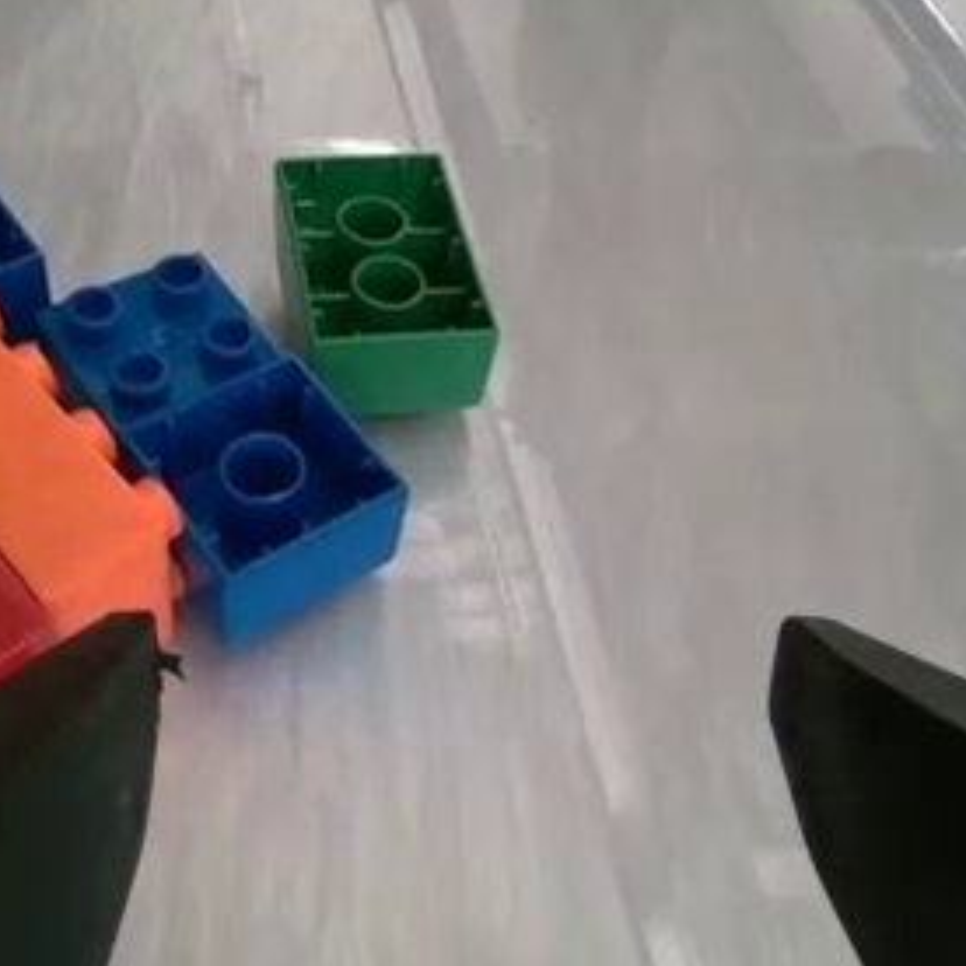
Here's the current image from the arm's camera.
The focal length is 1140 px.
Straight-line distance, the green block at pixel column 397, row 337 to the orange block at pixel column 85, row 530: 0.064 m.
The physical width of the green block at pixel column 397, row 337 comes out to 0.034 m.
The green block at pixel column 397, row 337 sits 0.187 m from the camera.
